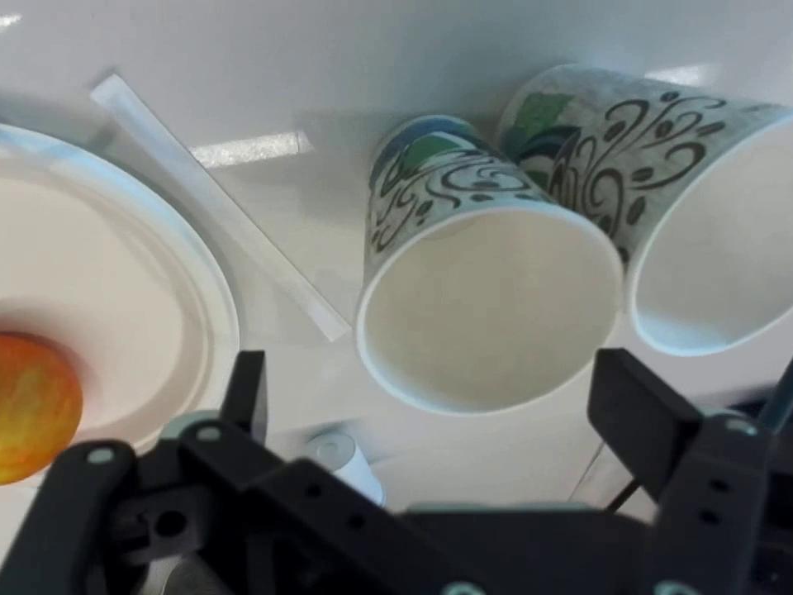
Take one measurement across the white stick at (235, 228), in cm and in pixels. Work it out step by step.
Real size ≈ 17.4 cm
Endpoints: (101, 83), (336, 338)
Apparent size = √((336 - 101)² + (338 - 83)²) = 347 px
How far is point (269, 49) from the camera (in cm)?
24.9
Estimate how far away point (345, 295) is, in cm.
32.6
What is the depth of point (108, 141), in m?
0.26
